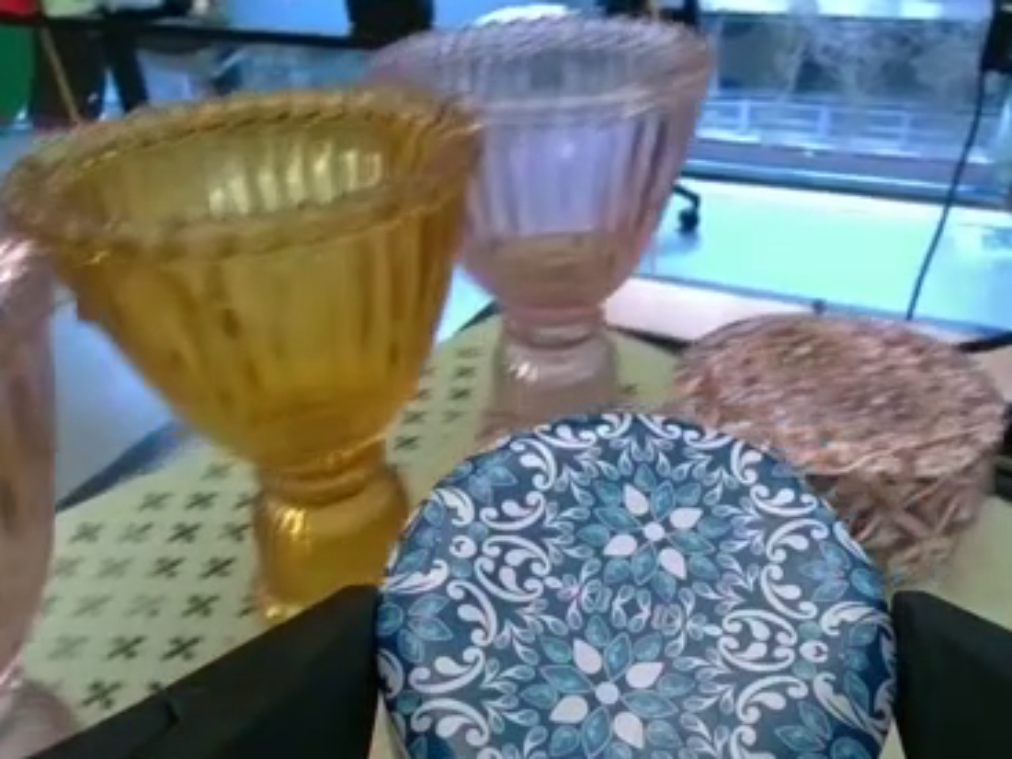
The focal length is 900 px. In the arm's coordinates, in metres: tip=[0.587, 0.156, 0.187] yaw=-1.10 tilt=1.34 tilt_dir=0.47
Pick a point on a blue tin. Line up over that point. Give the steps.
Blue tin: pixel (630, 655)
Where the gripper would land: (631, 628)
Error right in the image ~ -0.002 m
Error up in the image ~ -0.010 m
Image right, in the arm's axes = (cos(yaw), sin(yaw)) = (cos(-1.10), sin(-1.10)) = (0.454, -0.891)
Image up, in the arm's axes = (-sin(yaw), cos(yaw)) = (0.891, 0.454)
Move = error right * image right + error up * image up = -0.002 * (0.454, -0.891) + (-0.010) * (0.891, 0.454) = (-0.010, -0.003) m
Target = tip + move = (0.587, 0.156) + (-0.010, -0.003) = (0.577, 0.153) m
Distance to move = sqrt((-0.010)**2 + (-0.003)**2) = 0.010 m
Lined up before the move (within 0.02 m)? 0.010 < 0.02, so yes
